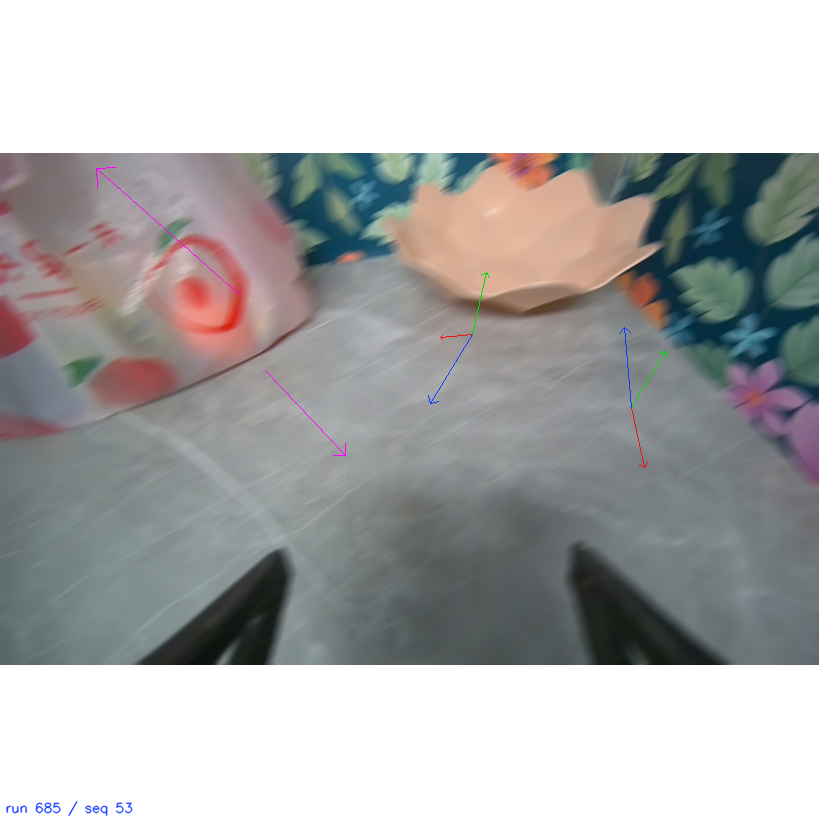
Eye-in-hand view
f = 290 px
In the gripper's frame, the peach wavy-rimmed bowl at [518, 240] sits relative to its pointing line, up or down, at 3.6 inches up.
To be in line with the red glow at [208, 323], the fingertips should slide 6.9 inches left.
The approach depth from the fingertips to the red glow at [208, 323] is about 6.9 inches.
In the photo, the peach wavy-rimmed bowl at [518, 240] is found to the right of the gripper.
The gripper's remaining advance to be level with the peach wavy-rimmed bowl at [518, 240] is 13.2 inches.
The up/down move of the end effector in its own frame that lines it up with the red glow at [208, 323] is 1.4 inches up.
